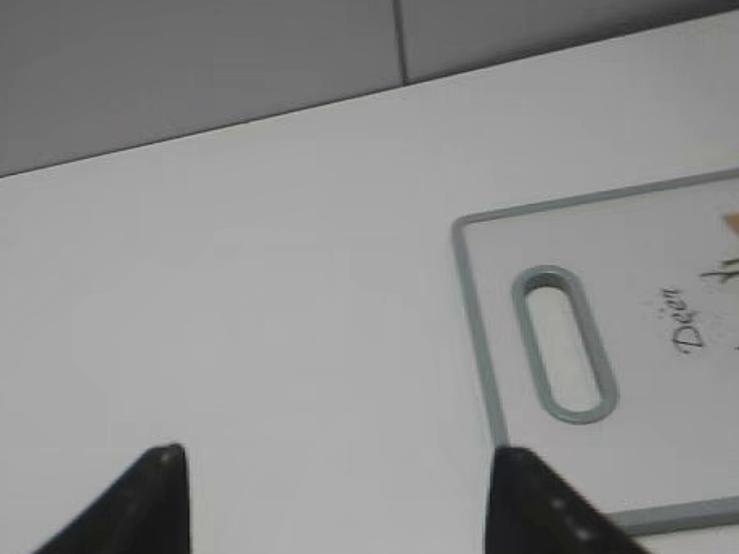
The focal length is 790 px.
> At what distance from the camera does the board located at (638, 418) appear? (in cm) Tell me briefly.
Maybe 41.4 cm.
